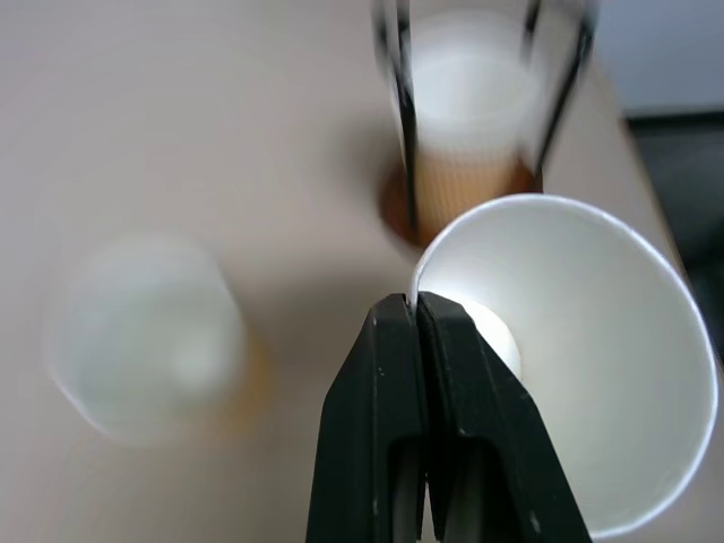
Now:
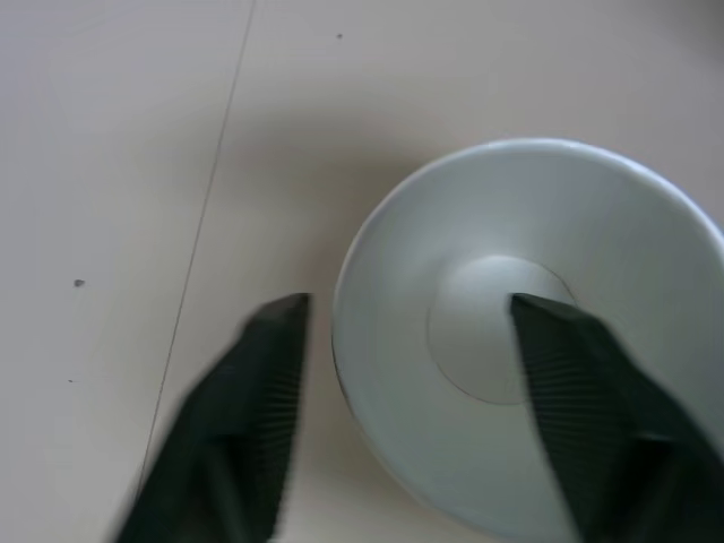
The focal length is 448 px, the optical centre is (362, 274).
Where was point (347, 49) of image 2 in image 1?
[140, 201]
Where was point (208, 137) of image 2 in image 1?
[37, 268]
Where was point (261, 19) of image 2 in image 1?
[82, 185]
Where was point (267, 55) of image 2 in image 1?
[85, 209]
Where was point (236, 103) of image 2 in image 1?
[60, 243]
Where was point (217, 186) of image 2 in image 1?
[42, 302]
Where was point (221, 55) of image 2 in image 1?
[51, 210]
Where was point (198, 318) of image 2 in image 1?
[19, 401]
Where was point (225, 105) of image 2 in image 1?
[52, 245]
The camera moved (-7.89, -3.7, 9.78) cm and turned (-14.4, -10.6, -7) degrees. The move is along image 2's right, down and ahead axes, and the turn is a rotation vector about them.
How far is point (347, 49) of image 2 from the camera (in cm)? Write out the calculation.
Same point in image 1: (140, 201)
Lens distortion: small
With the camera's turn undone = (140, 201) rotated by (14.4, 10.6, 7) degrees = (240, 65)
Shift in x = 240 − 347 = -107 px
Pixels from centre = 240 − 362 = -122 px
Depth = (focal length × move right − pixels from centre × move ahead) ÷ shift = (448 × (-7.89) − (-122) × 9.78) ÷ (-107) = (-3534.72 − (-1193.16)) ÷ (-107) = -2341.56 ÷ (-107) = 21.9 cm
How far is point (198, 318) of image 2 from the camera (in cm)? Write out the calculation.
Same point in image 1: (19, 401)
Lens distortion: too large to triangulate
Depth ≈ 19.7 cm
